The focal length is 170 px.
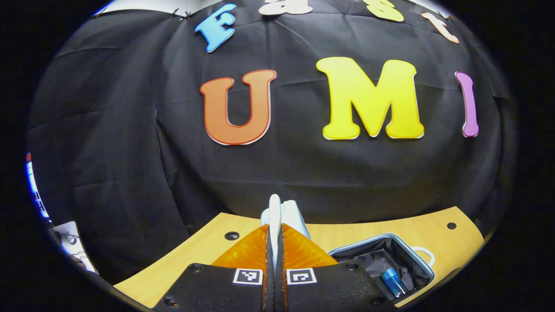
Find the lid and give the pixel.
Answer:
(294, 214)

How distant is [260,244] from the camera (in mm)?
99

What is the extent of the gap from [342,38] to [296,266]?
62.2 centimetres

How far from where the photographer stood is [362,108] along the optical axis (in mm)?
406

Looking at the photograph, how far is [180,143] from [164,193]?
267 millimetres

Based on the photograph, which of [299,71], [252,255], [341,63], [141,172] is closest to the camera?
[252,255]

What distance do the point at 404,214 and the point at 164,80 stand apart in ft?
3.83

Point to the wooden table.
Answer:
[181,265]

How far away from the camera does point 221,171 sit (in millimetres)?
581

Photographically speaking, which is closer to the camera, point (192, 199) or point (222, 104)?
point (222, 104)

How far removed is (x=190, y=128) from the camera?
573mm

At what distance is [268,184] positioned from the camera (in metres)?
0.55

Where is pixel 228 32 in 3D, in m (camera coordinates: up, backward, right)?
(0.572, -0.469, -0.201)

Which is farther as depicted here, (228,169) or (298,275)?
(228,169)

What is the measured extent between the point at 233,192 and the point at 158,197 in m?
0.36

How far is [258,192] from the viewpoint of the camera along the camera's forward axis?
1.850ft

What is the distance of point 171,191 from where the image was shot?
62.3 centimetres

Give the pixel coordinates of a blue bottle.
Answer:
[393, 282]

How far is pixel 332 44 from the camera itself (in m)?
0.39

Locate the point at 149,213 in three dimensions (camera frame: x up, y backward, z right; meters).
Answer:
(-0.287, -0.512, -0.556)
